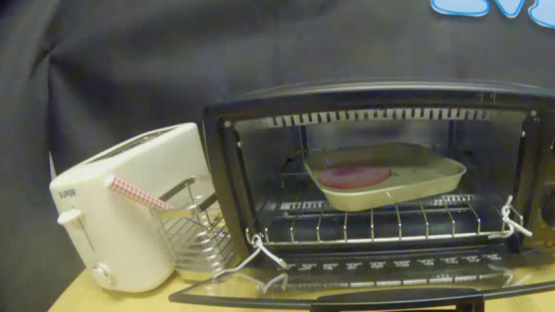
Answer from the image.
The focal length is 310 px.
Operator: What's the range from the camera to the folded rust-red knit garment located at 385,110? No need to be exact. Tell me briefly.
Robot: I can't see the folded rust-red knit garment here.
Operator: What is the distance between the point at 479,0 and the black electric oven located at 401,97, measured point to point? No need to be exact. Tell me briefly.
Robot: approx 0.46m
